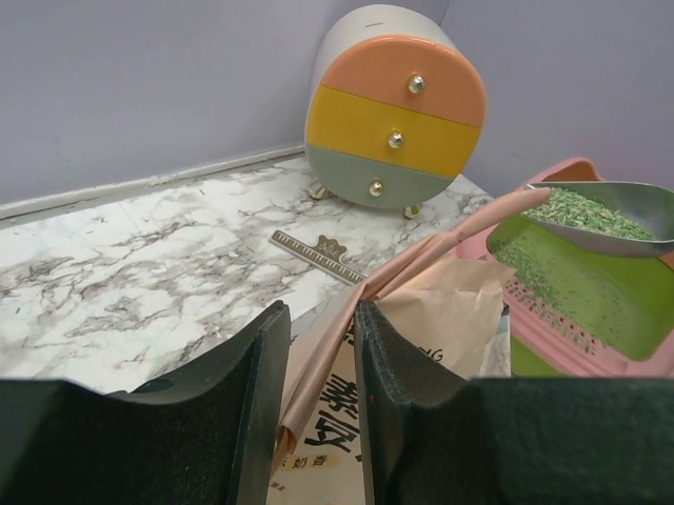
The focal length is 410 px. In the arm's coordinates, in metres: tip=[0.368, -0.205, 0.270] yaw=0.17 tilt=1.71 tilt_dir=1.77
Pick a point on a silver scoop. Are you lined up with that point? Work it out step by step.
Silver scoop: at (647, 204)
Spot straight below the gripper: below the picture
Offset right in the picture ≈ 0.315 m
Offset up in the picture ≈ 0.218 m
Picture right, in the arm's axes = (cos(yaw), sin(yaw)) = (cos(0.17), sin(0.17)) = (0.986, 0.169)
Picture up, in the arm's axes = (-sin(yaw), cos(yaw)) = (-0.169, 0.986)
Move = offset right × picture right + offset up × picture up = 0.315 × (0.986, 0.169) + 0.218 × (-0.169, 0.986) = (0.274, 0.268) m
Target = tip + move = (0.368, -0.205) + (0.274, 0.268) = (0.642, 0.063) m
Length of the move = √(0.274² + 0.268²) = 0.383 m
Lined up (within 0.02 m)? 0.383 ≥ 0.02, so no
